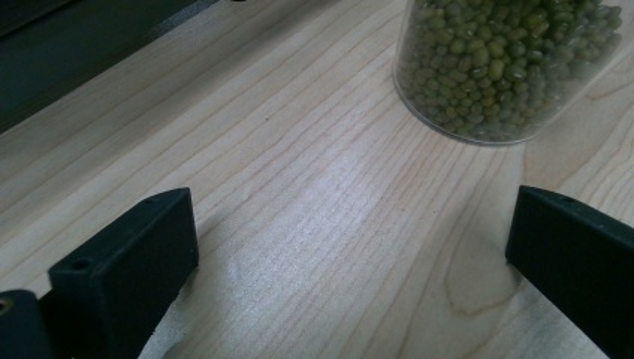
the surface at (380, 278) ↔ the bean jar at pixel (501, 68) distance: 6.9 centimetres.
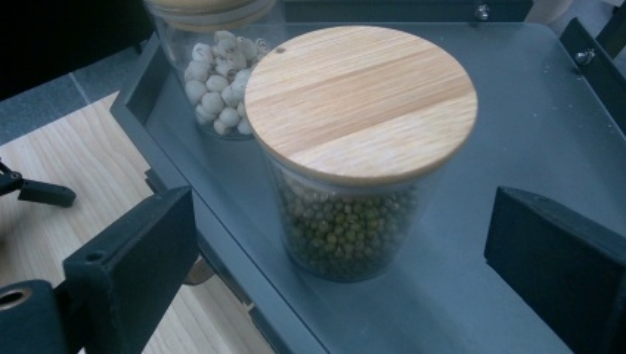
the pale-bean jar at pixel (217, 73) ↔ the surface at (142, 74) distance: 7.4 centimetres.
